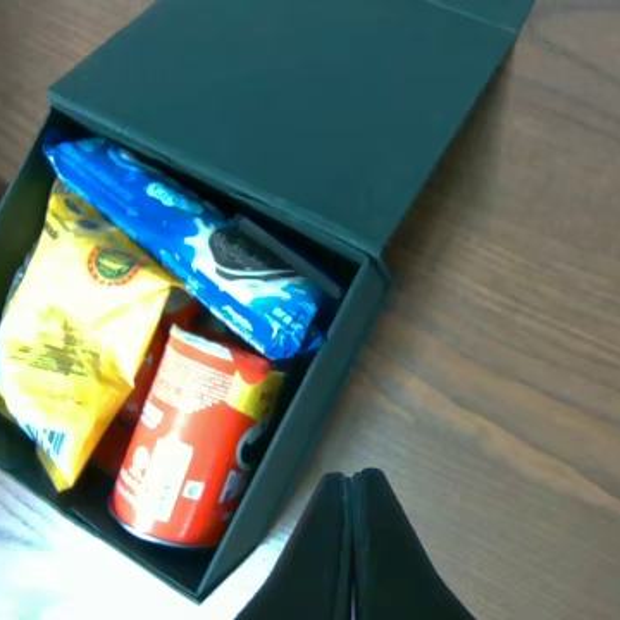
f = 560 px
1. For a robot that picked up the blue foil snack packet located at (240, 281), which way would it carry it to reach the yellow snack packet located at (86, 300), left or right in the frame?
left
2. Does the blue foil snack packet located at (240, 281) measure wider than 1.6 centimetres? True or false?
True.
